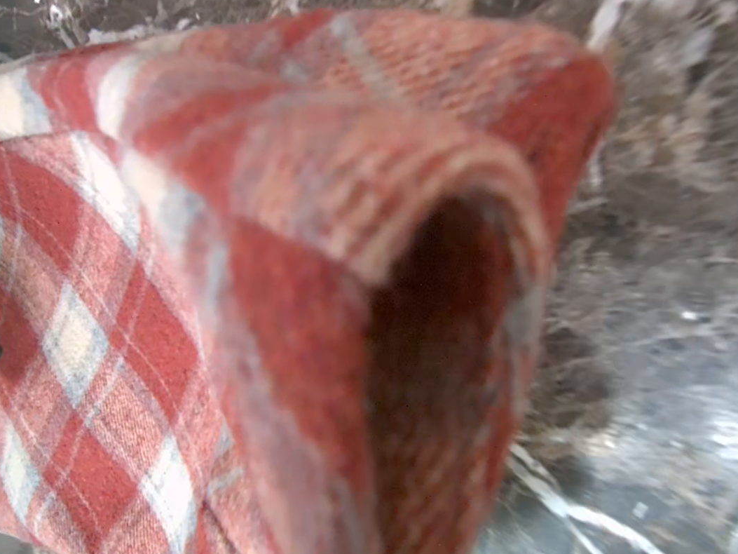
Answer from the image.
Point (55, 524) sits 269 mm from the camera.
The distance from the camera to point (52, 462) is 253 mm.
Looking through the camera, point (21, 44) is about 213 mm away.
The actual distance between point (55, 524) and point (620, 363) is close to 309 mm.
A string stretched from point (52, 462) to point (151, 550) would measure 76 mm.
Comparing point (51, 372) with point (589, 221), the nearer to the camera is point (589, 221).
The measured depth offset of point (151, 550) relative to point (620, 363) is 93 mm.
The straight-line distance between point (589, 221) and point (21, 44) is 252 mm.
